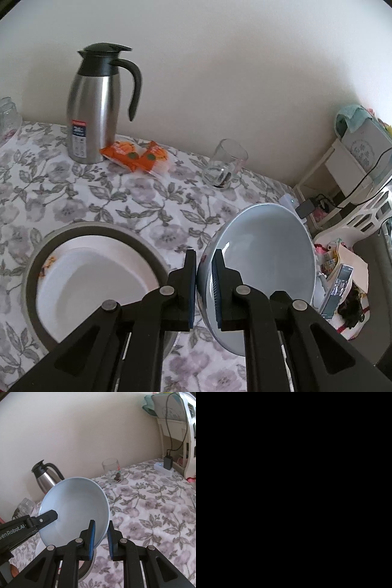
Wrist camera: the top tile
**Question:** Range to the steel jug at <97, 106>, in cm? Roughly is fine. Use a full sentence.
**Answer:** The depth of the steel jug at <97, 106> is 30 cm.

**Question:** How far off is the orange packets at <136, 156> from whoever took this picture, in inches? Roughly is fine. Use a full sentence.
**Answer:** The orange packets at <136, 156> has a depth from the camera of 16 in.

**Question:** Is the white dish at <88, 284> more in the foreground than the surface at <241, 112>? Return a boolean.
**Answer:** True

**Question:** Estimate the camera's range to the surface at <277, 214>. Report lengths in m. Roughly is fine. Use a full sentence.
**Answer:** The distance between the lens and the surface at <277, 214> is 0.14 m.

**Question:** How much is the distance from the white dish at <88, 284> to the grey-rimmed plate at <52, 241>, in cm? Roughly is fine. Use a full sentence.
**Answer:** The vector from the white dish at <88, 284> to the grey-rimmed plate at <52, 241> has a length of 8 cm.

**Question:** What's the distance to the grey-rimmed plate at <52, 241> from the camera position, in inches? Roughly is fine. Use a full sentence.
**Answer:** The distance between the lens and the grey-rimmed plate at <52, 241> is 8 in.

